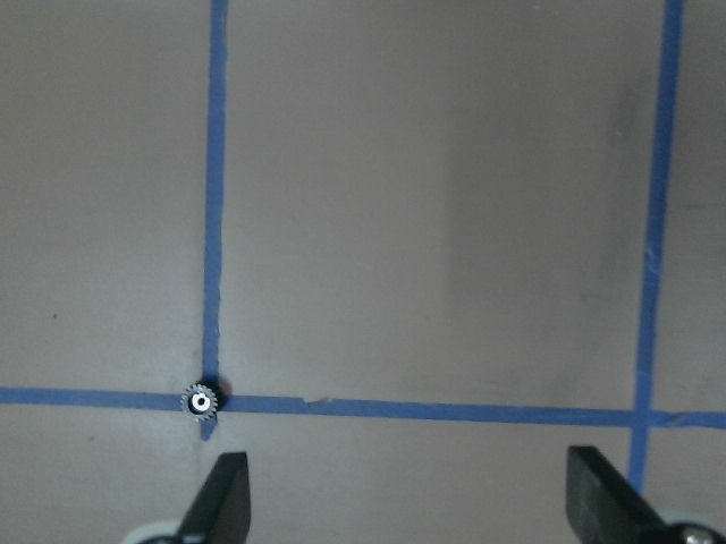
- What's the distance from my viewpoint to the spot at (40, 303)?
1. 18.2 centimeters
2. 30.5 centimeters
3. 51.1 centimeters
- 2
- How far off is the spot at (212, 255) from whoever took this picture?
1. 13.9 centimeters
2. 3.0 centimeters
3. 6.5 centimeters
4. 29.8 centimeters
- 4
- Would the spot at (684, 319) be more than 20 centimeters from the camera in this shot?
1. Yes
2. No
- 1
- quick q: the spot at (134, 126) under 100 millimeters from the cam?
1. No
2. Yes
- 1
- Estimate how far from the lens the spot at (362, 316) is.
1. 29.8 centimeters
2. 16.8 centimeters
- 1
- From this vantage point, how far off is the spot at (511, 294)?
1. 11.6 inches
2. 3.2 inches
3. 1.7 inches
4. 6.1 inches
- 1
